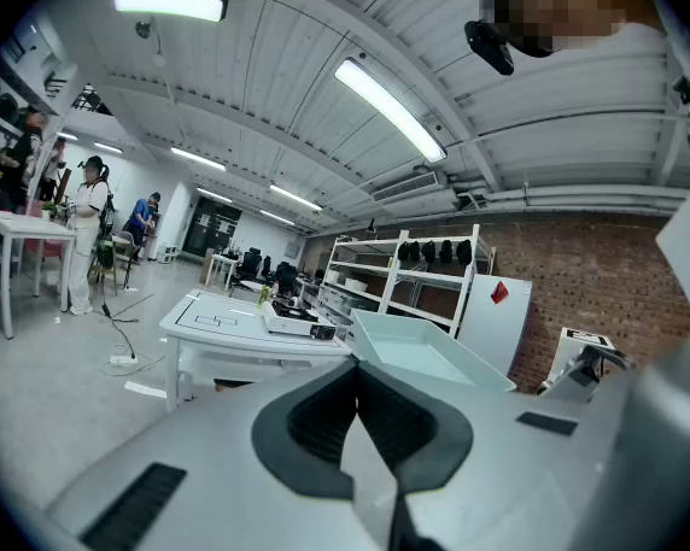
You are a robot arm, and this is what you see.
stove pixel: x=294, y=320
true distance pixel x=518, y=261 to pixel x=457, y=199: 1.10 metres
